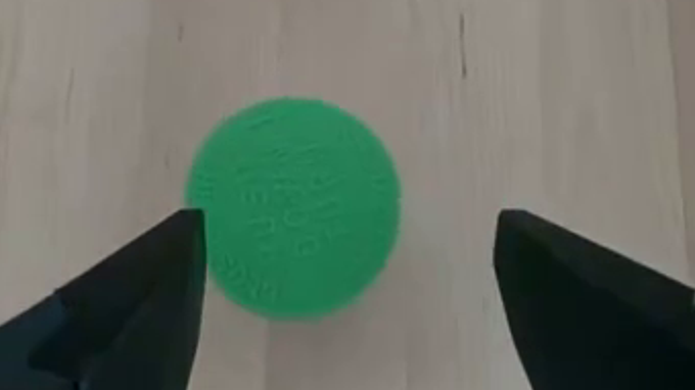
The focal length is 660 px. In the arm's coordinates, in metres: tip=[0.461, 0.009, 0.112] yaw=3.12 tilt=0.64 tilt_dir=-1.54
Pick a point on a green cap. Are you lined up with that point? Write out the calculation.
Green cap: pixel (295, 207)
Where the gripper would land if it went straight down: (346, 256)
Error right in the picture: about -0.010 m
Error up in the picture: about 0.009 m
Picture right, in the arm's axes = (cos(yaw), sin(yaw)) = (cos(3.12), sin(3.12)) = (-1.000, 0.022)
Picture up, in the arm's axes = (-sin(yaw), cos(yaw)) = (-0.022, -1.000)
Move = error right * picture right + error up * picture up = -0.010 * (-1.000, 0.022) + 0.009 * (-0.022, -1.000) = (0.010, -0.009) m
New position = tip + move = (0.461, 0.009) + (0.010, -0.009) = (0.471, 0.000) m
Length of the move = sqrt(0.010^2 + (-0.009)^2) = 0.013 m
Lined up (within 0.02 m)? 0.013 < 0.02, so yes
